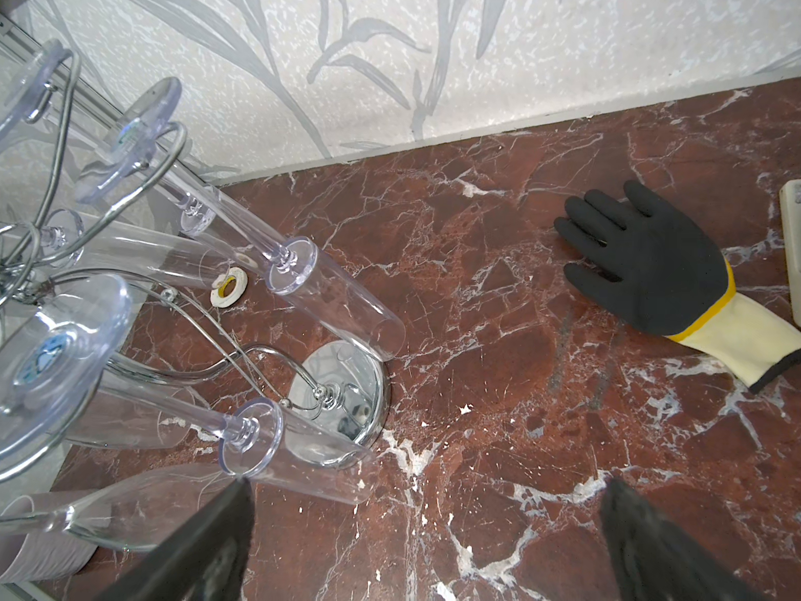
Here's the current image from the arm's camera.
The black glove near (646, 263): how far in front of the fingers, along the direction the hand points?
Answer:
Approximately 25.4 cm.
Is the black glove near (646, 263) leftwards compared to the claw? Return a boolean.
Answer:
False
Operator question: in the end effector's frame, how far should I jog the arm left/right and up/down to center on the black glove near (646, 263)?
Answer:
Right: 22.5 cm, down: 3.9 cm.
